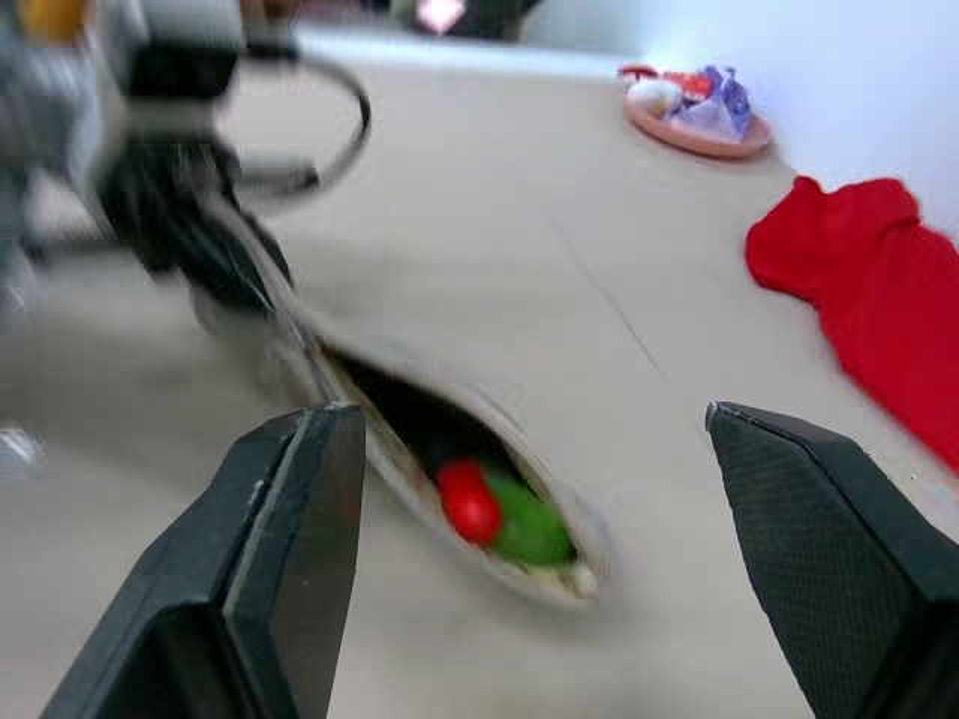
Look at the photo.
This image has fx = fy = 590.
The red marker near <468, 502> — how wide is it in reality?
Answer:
20 millimeters.
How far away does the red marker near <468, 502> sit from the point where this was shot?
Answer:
238 millimeters.
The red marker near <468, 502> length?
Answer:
39 millimeters.
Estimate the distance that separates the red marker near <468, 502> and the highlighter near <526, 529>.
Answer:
26 millimeters.
